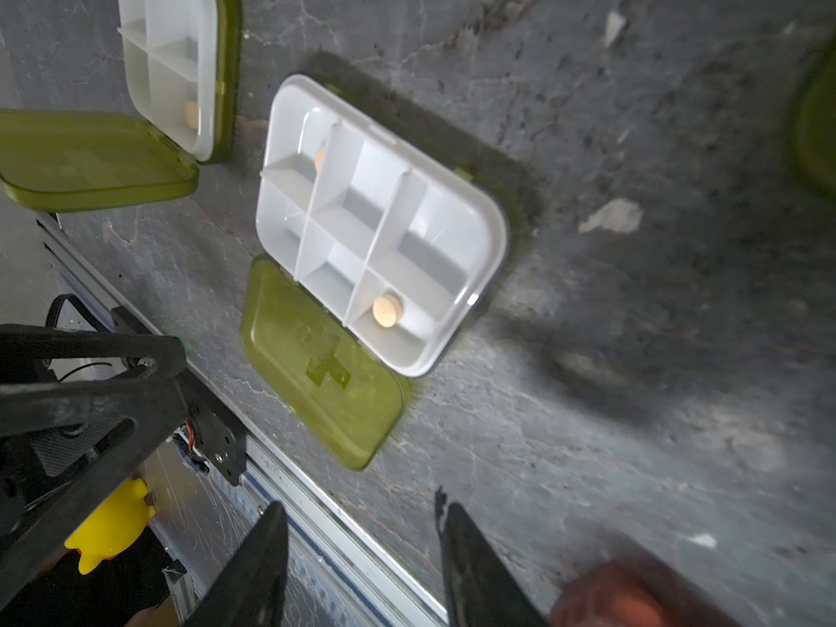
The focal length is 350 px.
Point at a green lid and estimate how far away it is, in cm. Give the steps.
Pixel: (346, 395)
Opposite edges: (245, 306), (388, 433)
Span in the image = √((388 - 245)² + (433 - 306)²) = 191 px
True span ≈ 10.3 cm
Depth = focal length × true span / span in the image = 350 × 10.3 / 191 = 18.9 cm
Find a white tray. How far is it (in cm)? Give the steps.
Pixel: (424, 255)
Opposite edges: (311, 293), (410, 145)
Span in the image = √((410 - 311)² + (293 - 145)²) = 178 px
True span ≈ 6.9 cm
Depth = focal length × true span / span in the image = 350 × 6.9 / 178 = 13.6 cm
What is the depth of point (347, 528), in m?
0.231
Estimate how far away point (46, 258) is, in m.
0.473
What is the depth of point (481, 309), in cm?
12.1
